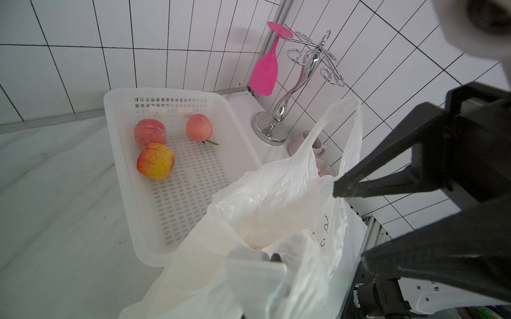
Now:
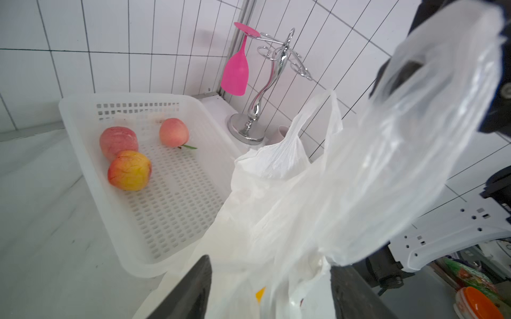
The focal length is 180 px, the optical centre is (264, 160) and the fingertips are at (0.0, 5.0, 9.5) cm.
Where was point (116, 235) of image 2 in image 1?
[133, 224]
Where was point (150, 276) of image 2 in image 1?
[155, 266]
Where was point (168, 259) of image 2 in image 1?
[173, 253]
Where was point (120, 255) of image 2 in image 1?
[134, 242]
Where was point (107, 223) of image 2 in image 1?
[127, 212]
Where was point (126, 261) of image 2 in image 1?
[138, 248]
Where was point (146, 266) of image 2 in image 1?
[153, 255]
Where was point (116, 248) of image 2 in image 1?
[131, 235]
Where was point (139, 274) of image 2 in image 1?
[147, 262]
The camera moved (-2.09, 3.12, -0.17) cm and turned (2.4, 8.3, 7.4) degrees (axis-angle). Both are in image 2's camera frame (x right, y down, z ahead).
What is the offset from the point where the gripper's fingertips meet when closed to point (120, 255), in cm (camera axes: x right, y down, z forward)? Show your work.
Match in image 1: (134, 242)
Lens distortion: small
With the camera's turn undone = (134, 242) rotated by (-2.4, -8.3, -7.4) degrees = (100, 283)
Disparity in y = 283 - 255 = 28 px
Pixels from centre = 283 - 160 = 123 px
Depth = (focal length · move down - pixels from centre · move ahead) / disparity = (180 · 3.12 - 123 · (-0.17)) / 28 = (561.6 - (-20.91)) / 28 = 582.51 / 28 = 20.8 cm
Right of the camera ≈ -16.7 cm
Down from the camera ≈ 10.3 cm
Offset = (right, down, depth) - fingertips = (-16.7, 10.3, 20.8) - (0.0, 5.0, 9.5) = (-16.7, 5.3, 11.3) cm
Between the fingers? no
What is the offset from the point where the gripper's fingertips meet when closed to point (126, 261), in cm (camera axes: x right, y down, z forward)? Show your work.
Match in image 1: (138, 248)
Lens distortion: small
With the camera's turn undone = (138, 248) rotated by (-2.4, -8.3, -7.4) degrees = (106, 289)
Disparity in y = 289 - 261 = 28 px
Pixels from centre = 289 - 160 = 129 px
Depth = (focal length · move down - pixels from centre · move ahead) / disparity = (180 · 3.12 - 129 · (-0.17)) / 28 = (561.6 - (-21.93)) / 28 = 583.53 / 28 = 20.8 cm
Right of the camera ≈ -16.1 cm
Down from the camera ≈ 11.0 cm
Offset = (right, down, depth) - fingertips = (-16.1, 11.0, 20.8) - (0.0, 5.0, 9.5) = (-16.1, 6.0, 11.3) cm
Between the fingers? no
